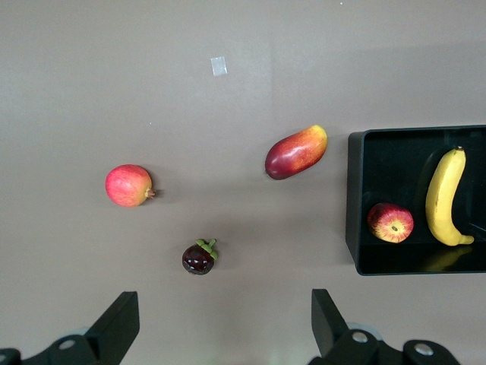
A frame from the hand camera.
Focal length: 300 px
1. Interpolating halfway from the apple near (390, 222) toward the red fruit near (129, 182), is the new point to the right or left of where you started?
left
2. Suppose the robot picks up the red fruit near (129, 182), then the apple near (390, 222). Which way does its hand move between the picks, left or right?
right
